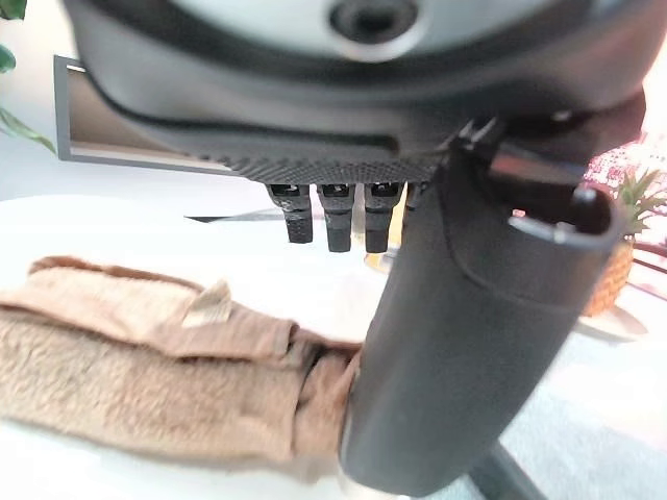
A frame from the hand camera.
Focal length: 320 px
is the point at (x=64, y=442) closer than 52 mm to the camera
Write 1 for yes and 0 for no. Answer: 0
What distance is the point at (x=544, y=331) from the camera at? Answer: Approximately 56 mm
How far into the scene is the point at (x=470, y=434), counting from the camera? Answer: Approximately 69 mm
